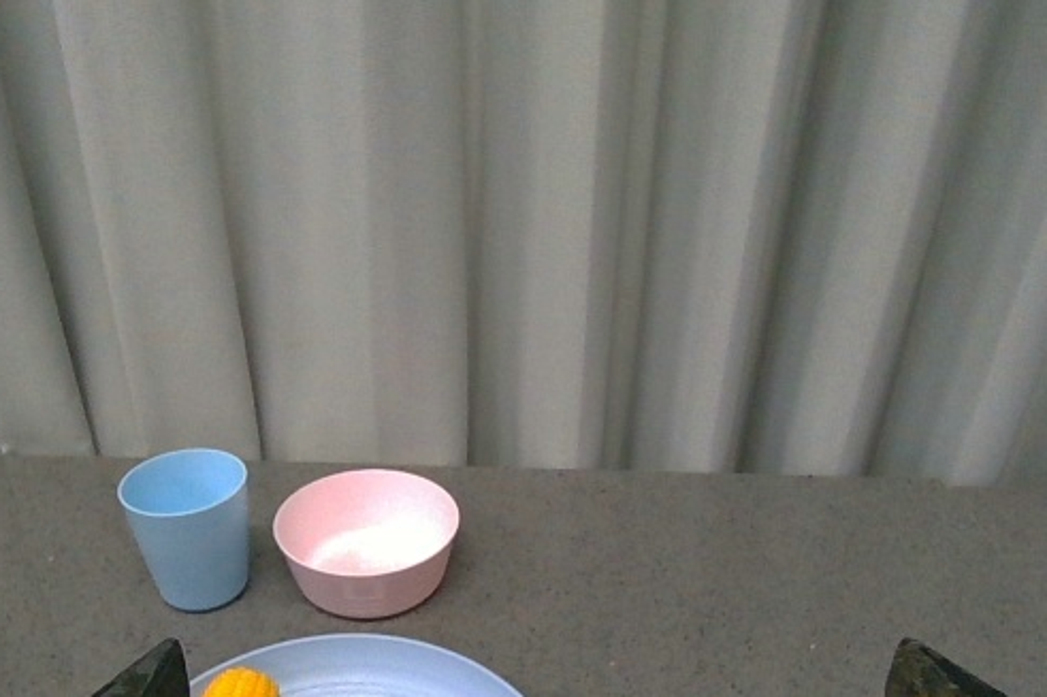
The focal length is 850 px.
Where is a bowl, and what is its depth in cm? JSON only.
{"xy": [361, 536], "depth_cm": 59.5}
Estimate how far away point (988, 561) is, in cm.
57.5
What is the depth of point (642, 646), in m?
0.506
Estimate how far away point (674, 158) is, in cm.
60.3
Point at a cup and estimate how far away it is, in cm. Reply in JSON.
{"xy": [197, 572], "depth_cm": 51.7}
